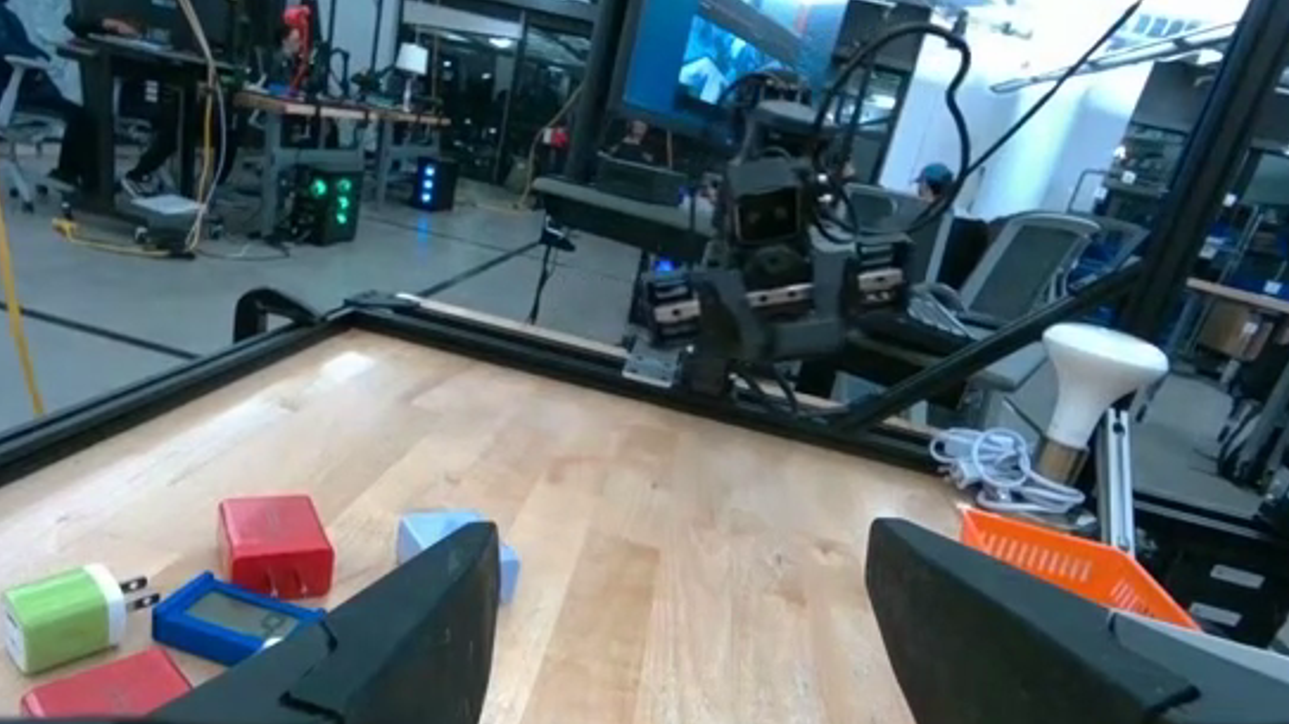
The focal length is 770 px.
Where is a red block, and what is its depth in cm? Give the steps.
Pixel: (274, 542)
Edges: (219, 548), (331, 548)
Size in pixels = 331 - 219 = 112 px
True size ≈ 5.1 cm
Depth = focal length × true size / size in pixels = 770 × 5.1 / 112 = 35.1 cm
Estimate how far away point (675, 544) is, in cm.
50.6
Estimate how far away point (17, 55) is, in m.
3.515
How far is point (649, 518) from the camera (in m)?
0.532
